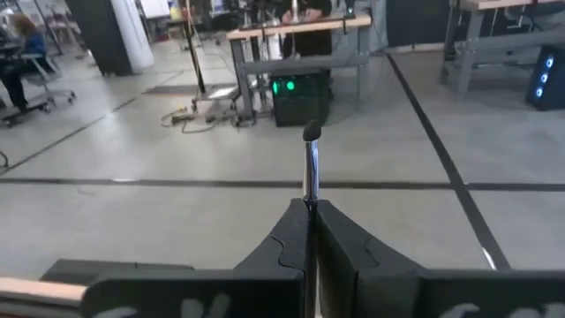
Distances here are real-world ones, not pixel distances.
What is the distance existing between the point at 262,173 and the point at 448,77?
7.845ft

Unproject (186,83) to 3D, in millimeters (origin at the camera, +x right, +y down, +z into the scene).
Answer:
(-1456, -1157, 4308)

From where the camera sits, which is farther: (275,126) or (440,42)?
(440,42)

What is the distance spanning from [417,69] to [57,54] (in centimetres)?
552.5

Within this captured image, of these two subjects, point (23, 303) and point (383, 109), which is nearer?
point (23, 303)

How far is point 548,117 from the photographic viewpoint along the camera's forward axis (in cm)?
222.3

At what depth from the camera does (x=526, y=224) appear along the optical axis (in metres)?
1.374

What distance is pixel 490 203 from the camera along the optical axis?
152.2 cm

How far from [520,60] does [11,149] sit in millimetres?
5063

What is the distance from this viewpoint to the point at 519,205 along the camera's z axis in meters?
1.484

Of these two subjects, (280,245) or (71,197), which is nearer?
(280,245)

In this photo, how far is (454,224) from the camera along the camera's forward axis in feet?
4.686

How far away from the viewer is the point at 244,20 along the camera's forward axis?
2738 millimetres

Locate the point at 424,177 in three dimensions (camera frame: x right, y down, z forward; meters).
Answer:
(0.875, 0.110, 1.773)

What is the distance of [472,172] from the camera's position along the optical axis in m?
1.757

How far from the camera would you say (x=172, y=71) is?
491.5 cm

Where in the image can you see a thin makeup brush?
(310, 168)

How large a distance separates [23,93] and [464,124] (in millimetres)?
5186
